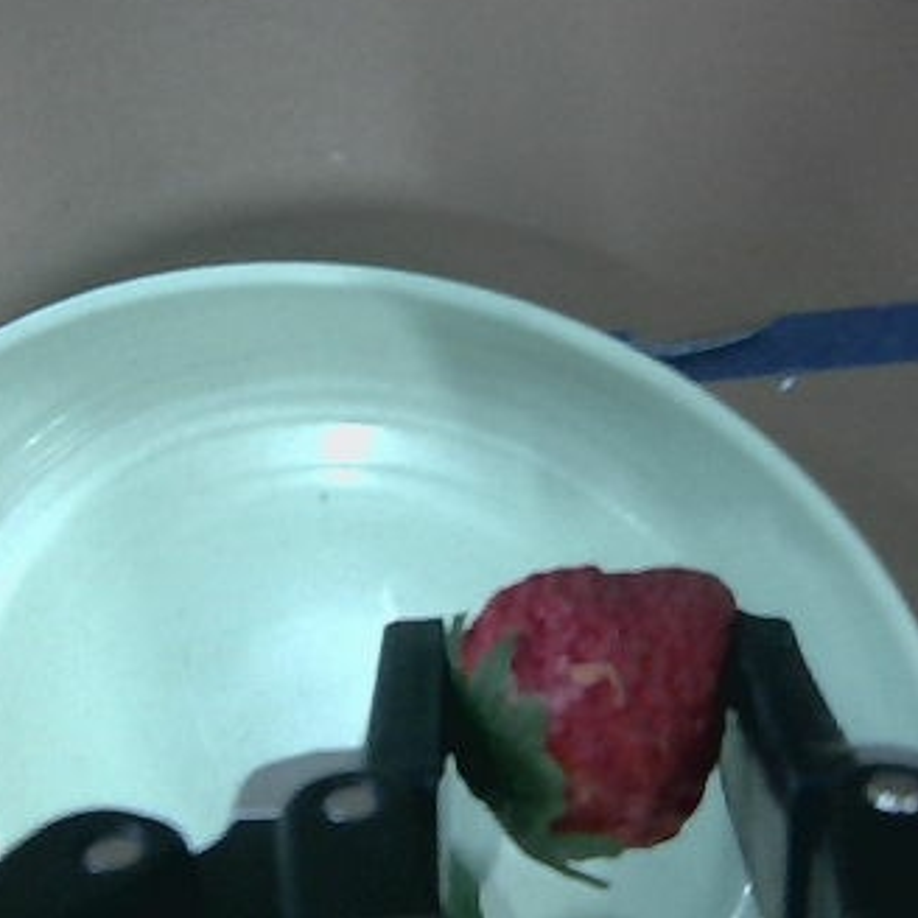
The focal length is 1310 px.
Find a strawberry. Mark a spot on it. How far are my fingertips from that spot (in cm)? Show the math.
Where the fingertips would meet: at (589, 696), depth ≈ 15.9 cm
Strawberry: at (589, 678), depth ≈ 13.8 cm
Forward = object depth - fingertip depth = 13.8 - 15.9 = -2.1 cm
Right of the fingertips ≈ -0.2 cm
Down from the fingertips ≈ -0.7 cm
Distance = sqrt(forward^2 + right^2 + down^2) = sqrt((-2.1)^2 + (-0.2)^2 + (-0.7)^2) = 2.2 cm
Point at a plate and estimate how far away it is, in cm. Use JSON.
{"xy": [102, 572], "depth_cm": 22.0}
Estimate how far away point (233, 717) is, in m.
0.226
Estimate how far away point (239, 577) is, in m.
0.218
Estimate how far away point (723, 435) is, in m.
0.181
